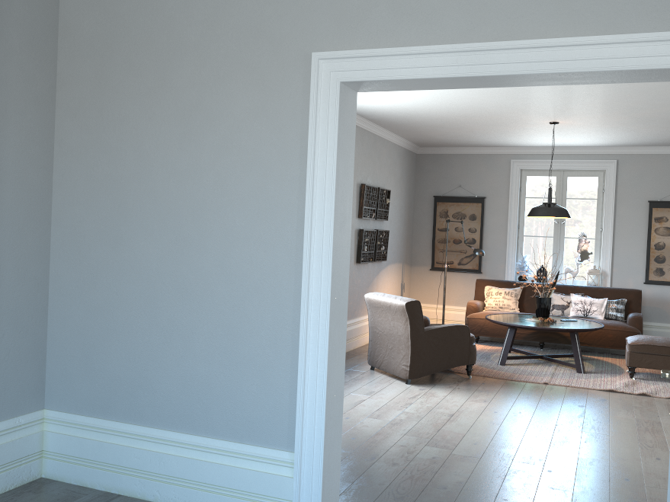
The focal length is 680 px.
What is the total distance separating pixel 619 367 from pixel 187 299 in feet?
19.1

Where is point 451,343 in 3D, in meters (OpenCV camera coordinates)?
(1.12, 0.89, 6.45)

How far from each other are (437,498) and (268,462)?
1001 mm

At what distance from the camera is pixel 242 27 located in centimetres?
325

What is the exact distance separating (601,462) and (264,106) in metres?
3.07

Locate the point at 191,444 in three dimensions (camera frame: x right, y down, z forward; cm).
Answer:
(-70, 95, 334)

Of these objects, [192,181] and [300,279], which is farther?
[192,181]

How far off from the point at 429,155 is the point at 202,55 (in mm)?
7268

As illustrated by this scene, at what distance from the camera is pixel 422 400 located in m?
5.71

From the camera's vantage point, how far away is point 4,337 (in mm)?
3465

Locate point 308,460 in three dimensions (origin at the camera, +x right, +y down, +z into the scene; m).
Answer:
(-0.12, 0.96, 3.11)

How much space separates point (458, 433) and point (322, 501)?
193 cm

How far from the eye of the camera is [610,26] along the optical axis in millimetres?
2623

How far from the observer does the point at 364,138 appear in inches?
322

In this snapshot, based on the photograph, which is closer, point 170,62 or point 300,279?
point 300,279

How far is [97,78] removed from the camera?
3577mm

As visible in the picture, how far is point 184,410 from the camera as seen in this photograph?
11.1ft

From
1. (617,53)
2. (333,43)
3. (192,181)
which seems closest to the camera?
(617,53)

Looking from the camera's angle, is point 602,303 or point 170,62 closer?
point 170,62

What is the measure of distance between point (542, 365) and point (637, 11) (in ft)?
18.0

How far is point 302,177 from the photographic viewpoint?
10.3ft

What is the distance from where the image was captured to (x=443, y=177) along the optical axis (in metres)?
10.2

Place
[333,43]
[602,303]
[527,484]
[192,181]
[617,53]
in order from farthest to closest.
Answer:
[602,303] > [527,484] > [192,181] > [333,43] > [617,53]
